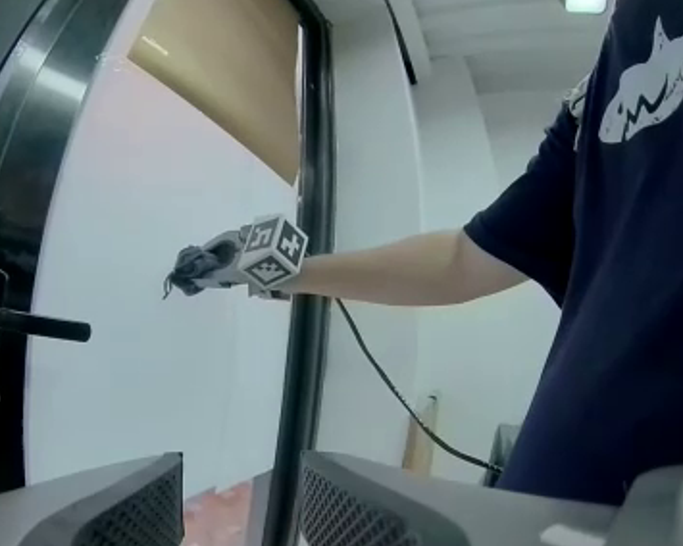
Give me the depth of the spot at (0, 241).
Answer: Maybe 18.2 cm.
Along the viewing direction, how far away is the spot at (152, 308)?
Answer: I'd estimate 41.0 cm.
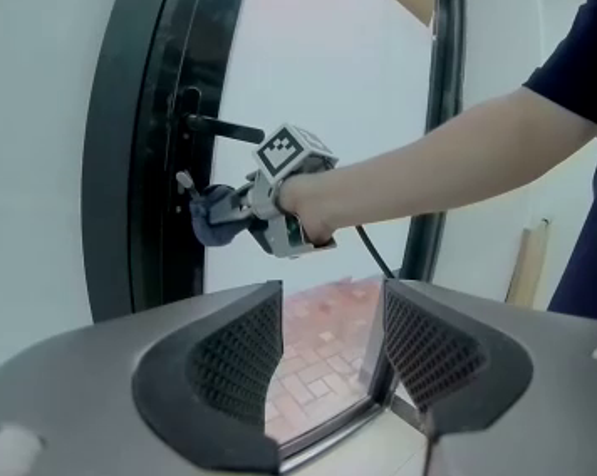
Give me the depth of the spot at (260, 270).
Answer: Maybe 56.1 cm.
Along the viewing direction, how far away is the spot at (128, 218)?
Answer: I'd estimate 33.9 cm.
